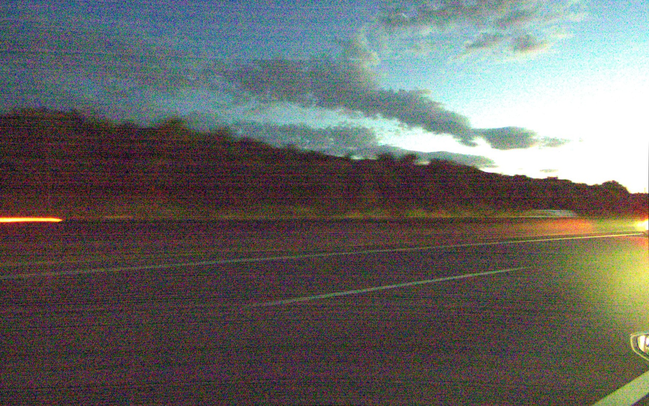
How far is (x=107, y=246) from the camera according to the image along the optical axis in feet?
26.2

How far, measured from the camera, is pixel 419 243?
12.5 m

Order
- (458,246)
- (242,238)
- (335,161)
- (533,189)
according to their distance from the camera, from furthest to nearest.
1. (533,189)
2. (335,161)
3. (458,246)
4. (242,238)

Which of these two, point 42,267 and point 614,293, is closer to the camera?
point 614,293

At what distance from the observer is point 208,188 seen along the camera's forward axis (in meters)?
32.8

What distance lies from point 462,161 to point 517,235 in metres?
47.3

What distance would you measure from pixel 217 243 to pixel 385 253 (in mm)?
4904

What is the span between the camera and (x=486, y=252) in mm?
10621

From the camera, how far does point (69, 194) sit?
28300 mm

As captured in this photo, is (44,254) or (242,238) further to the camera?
(242,238)

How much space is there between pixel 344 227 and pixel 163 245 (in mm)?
5644

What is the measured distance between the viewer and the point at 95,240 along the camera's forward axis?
7.85 m

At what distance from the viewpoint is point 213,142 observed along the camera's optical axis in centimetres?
3615

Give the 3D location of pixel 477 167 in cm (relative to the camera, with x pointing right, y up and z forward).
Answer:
(3170, 766, 6995)

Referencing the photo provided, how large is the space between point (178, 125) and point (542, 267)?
3374 centimetres

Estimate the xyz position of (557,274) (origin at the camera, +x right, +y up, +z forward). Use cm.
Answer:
(509, -145, 734)

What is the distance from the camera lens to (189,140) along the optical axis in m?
34.4

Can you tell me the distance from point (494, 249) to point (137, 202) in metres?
29.4

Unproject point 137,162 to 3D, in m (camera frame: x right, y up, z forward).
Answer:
(-19.67, 4.28, 34.50)

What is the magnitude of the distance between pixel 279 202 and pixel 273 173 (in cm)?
322

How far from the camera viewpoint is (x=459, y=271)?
7542mm

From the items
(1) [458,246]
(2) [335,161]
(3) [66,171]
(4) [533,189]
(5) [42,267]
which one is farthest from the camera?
(4) [533,189]

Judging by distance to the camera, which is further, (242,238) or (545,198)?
(545,198)
